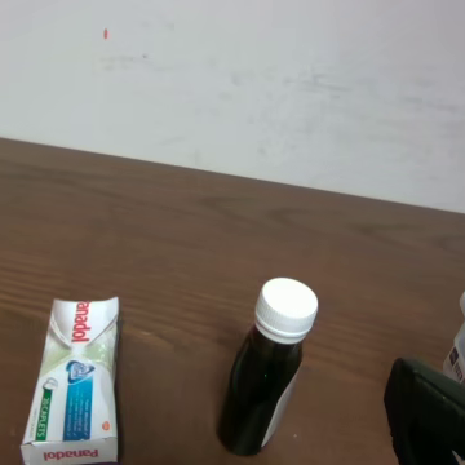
If this photo were flipped top-to-bottom, on which side would the white Panadol box at (72, 420) appear, right or left?
(1) right (2) left
Answer:
2
To get the white Panadol box at (72, 420) out of the picture by the longest sideways route, do I slide it left or right?
(1) right (2) left
Answer:
1
